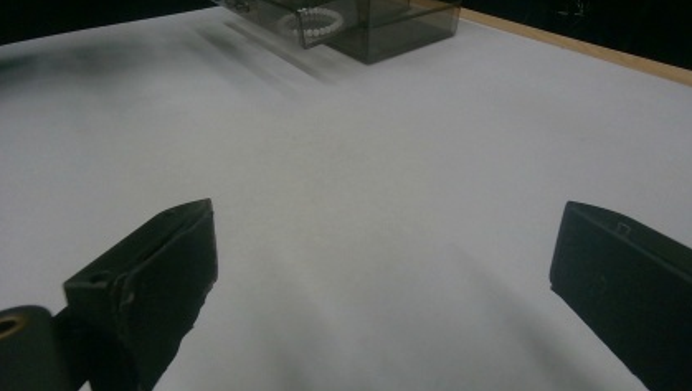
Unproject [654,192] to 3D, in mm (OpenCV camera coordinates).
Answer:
(184, -2, 212)

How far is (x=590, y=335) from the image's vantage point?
0.149 metres

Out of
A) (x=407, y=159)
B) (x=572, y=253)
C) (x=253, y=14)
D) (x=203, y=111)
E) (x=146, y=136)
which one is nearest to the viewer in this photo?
(x=572, y=253)

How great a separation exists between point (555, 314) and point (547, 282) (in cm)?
1.6

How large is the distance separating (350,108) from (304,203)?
0.373 ft

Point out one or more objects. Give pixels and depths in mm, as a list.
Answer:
- beads [316, 22]: 300 mm
- open drawer [294, 22]: 295 mm
- box [393, 22]: 343 mm

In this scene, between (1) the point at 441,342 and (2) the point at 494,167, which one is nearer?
(1) the point at 441,342

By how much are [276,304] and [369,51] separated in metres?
0.267

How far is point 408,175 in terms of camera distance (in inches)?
8.94

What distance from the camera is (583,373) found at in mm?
138

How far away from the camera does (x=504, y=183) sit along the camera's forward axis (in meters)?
0.220

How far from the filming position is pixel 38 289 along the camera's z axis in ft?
0.563

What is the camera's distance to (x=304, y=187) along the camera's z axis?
22.1cm

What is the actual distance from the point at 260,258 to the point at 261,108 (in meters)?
0.153

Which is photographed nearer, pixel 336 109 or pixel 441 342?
pixel 441 342

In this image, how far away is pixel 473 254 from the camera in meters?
0.181

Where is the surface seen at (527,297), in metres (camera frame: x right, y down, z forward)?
(0.083, 0.047, 0.163)

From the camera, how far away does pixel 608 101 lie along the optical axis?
0.955 ft
